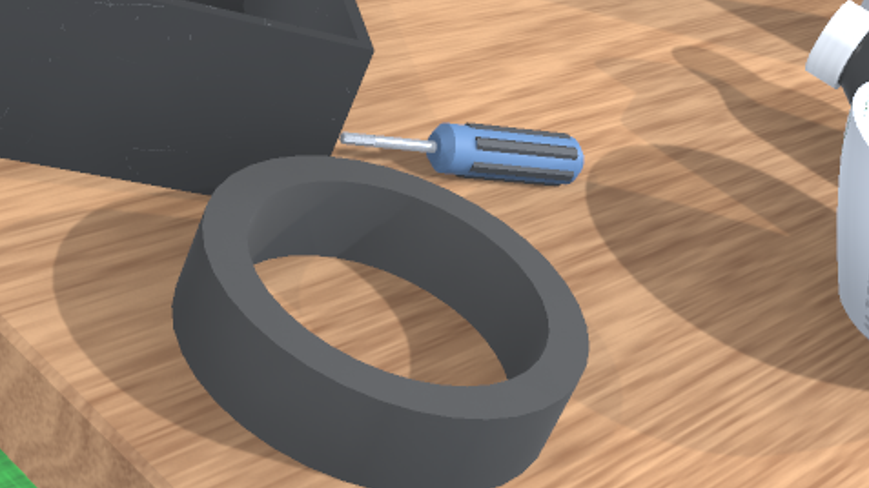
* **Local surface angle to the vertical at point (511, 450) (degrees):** 0
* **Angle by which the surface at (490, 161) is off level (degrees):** 69
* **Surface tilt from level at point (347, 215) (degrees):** 90
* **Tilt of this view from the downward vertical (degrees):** 59
